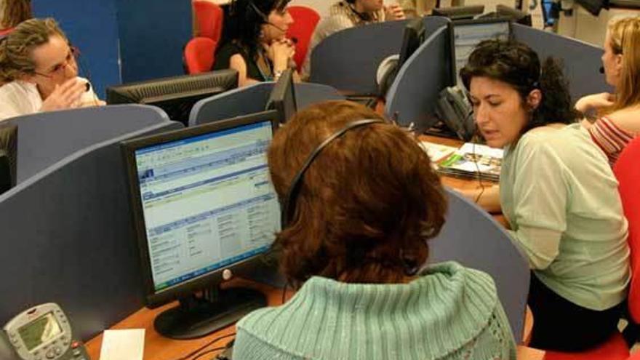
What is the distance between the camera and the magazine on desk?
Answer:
It's roughly 9.4 feet from the lens.
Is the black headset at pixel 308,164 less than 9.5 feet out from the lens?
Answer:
Yep.
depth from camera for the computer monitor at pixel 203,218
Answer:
Approximately 6.5 feet.
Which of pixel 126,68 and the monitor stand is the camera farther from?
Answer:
Probably pixel 126,68.
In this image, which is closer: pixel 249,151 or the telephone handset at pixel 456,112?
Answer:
pixel 249,151
